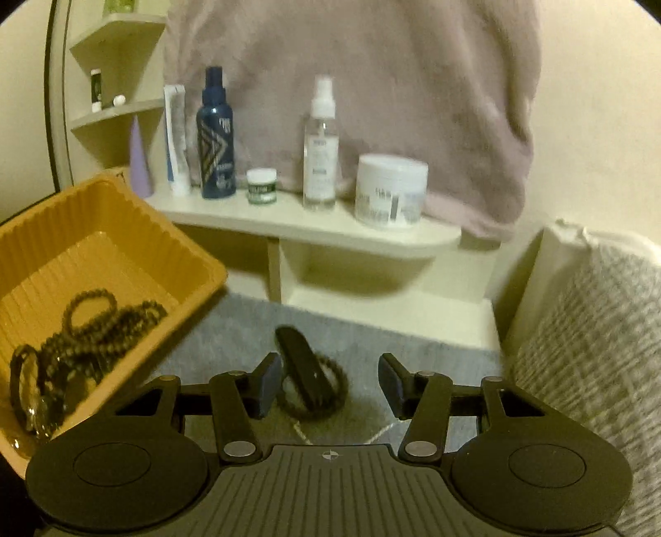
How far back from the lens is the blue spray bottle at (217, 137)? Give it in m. 0.291 m
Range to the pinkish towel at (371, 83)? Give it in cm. 25.3 cm
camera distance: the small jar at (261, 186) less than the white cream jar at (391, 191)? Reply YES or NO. NO
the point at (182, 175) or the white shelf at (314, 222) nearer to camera the white shelf at (314, 222)
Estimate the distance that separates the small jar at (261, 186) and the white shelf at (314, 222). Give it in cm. 7.7 cm
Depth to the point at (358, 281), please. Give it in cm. 38.2 cm
